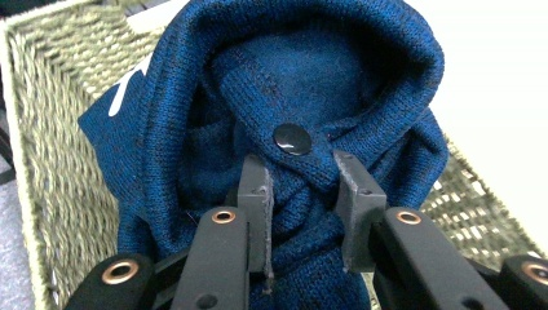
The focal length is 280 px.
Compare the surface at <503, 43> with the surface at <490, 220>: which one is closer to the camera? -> The surface at <490, 220>.
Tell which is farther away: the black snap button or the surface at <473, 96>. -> The surface at <473, 96>.
